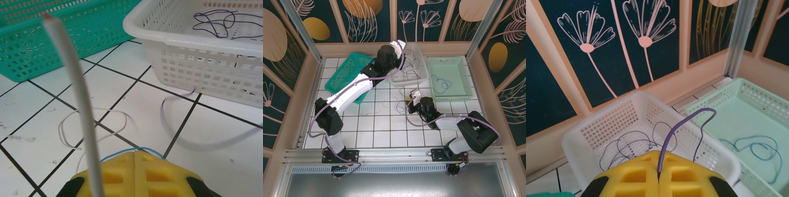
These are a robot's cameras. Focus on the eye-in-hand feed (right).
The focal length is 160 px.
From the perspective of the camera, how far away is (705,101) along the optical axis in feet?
1.62

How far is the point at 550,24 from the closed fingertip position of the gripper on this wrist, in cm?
33.9

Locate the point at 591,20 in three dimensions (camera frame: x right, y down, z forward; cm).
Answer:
(-13.7, -16.4, 33.6)

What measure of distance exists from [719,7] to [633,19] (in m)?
0.30

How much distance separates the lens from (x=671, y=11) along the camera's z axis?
0.43 metres

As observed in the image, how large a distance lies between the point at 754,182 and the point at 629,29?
1.449ft

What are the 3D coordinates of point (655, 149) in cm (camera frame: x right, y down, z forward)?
(-0.3, 14.2, 46.0)

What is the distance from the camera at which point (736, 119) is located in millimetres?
518

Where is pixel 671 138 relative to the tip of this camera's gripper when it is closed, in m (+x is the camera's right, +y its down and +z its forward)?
(0.040, 0.076, 0.358)

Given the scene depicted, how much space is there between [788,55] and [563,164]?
0.78 metres

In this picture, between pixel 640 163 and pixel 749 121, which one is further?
pixel 749 121

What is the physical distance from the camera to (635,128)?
520 millimetres

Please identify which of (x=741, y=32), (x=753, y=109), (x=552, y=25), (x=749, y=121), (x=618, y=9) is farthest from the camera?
(x=741, y=32)

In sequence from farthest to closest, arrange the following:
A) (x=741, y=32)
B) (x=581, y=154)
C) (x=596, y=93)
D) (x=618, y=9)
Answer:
(x=741, y=32) → (x=596, y=93) → (x=581, y=154) → (x=618, y=9)

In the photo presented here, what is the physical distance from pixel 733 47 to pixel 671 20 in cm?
33.4

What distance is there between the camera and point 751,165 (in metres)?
0.41

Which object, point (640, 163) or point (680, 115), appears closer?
point (640, 163)

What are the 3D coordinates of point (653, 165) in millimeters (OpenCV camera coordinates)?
(-1, 30, 72)

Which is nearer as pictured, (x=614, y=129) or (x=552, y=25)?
(x=552, y=25)

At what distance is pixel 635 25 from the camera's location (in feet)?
1.29

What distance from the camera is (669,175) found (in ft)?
0.22

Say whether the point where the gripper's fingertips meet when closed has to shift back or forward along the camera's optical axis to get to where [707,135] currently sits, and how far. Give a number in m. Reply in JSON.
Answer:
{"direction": "forward", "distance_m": 0.271}

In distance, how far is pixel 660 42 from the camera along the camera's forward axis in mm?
460

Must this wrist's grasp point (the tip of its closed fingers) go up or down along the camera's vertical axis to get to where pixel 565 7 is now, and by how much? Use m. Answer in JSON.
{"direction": "up", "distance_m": 0.207}

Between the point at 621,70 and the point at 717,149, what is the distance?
307mm

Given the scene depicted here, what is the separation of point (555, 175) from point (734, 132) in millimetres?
520

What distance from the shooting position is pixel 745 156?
0.43 metres
